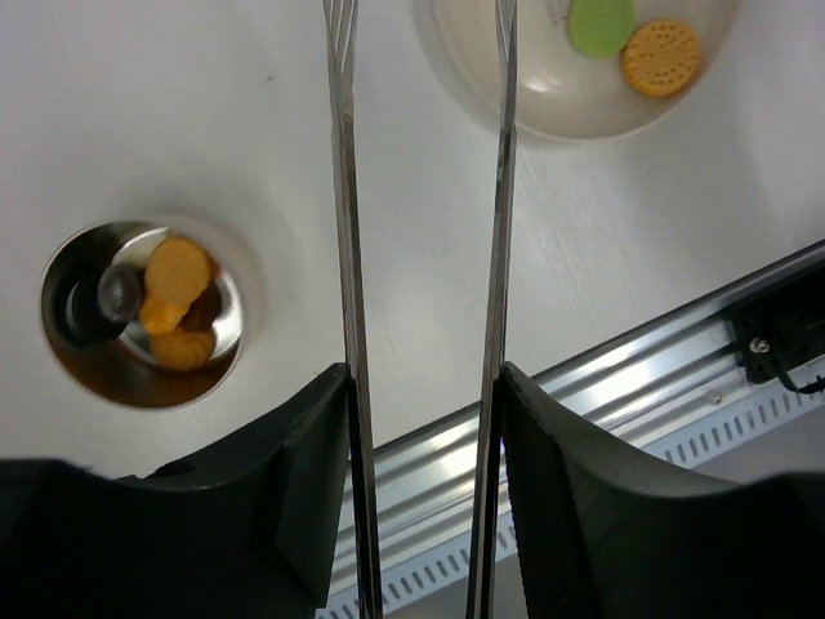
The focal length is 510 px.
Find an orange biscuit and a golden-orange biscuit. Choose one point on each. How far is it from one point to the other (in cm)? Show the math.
Orange biscuit: at (182, 351), depth ≈ 33.6 cm
Golden-orange biscuit: at (663, 52), depth ≈ 32.3 cm
Offset across the image ≈ 37.2 cm
Depth offset = 33.6 - 32.3 = 1.3 cm
Total distance = √(offset across the image² + depth offset²) = √(37.2² + 1.3²) = 37.2 cm
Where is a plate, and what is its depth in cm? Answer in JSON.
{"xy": [576, 97], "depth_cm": 33.9}
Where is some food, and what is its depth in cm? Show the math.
Position in the image: (600, 25)
Edges: (569, 29), (633, 29)
Span in the image = 633 - 569 = 64 px
True span ≈ 4.3 cm
Depth = focal length × true span / span in the image = 510 × 4.3 / 64 = 34.3 cm
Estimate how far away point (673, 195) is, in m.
0.37
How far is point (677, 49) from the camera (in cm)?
32.4
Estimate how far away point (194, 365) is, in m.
0.34
